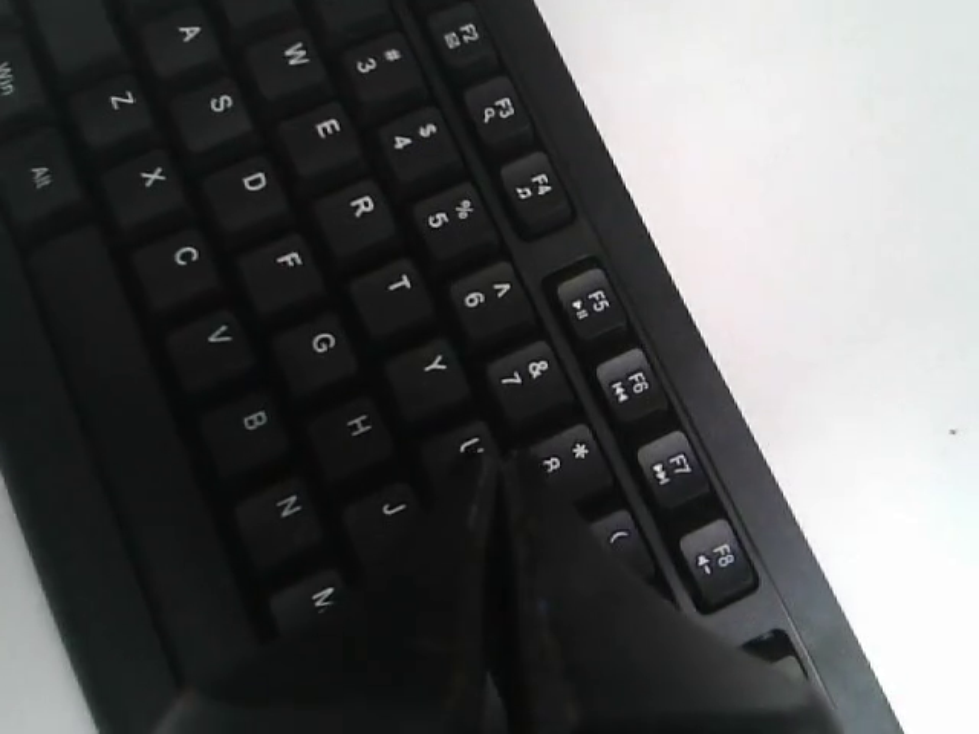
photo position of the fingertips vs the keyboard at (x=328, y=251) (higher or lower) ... lower
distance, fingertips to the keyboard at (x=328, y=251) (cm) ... 7.7
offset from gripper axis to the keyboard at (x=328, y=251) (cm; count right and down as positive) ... (-3.6, -3.4)
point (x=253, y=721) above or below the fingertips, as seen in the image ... below
